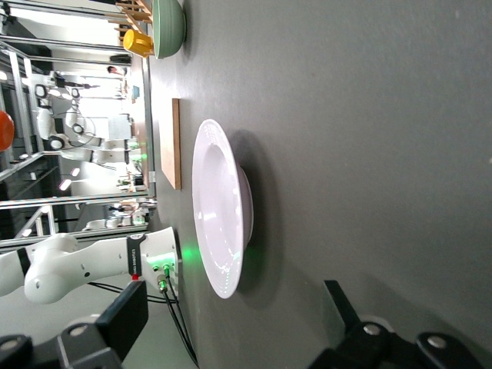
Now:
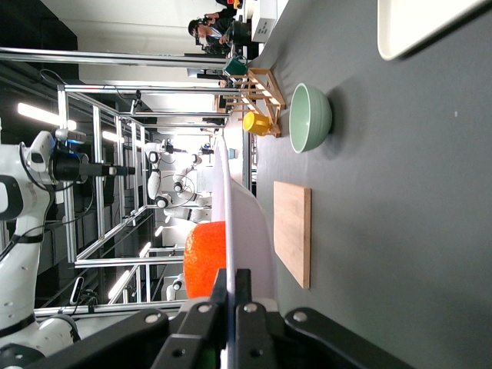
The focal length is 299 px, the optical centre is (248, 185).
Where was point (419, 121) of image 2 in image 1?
[219, 10]
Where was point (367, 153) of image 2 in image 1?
[201, 49]
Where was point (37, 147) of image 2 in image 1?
out of view
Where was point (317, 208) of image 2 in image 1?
[182, 114]
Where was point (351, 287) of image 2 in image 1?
hidden
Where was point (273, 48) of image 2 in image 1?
out of view
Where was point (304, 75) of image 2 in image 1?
out of view
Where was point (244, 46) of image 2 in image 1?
out of view
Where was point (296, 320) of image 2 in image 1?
on the gripper
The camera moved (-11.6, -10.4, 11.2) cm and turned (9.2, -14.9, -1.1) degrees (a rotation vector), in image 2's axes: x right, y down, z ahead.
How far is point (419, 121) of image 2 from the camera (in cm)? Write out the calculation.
In image 1: (219, 10)
Lens distortion: small
Corrected for the turn = (219, 10) rotated by (-9.2, 14.9, 1.1) degrees = (299, 68)
Disparity in x = 299 - 419 = -120 px
Pixels from centre = 299 - 248 = 51 px
Depth = (focal length × move right - pixels from centre × move ahead) / disparity = (299 × (-11.6) - 51 × 11.2) / (-120) = (-3468.4 - 571.2) / (-120) = -4039.6 / (-120) = 33.7 cm
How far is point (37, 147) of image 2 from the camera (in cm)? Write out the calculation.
In image 1: out of view, so can't triangulate
Depth by eye ≈ 65.7 cm
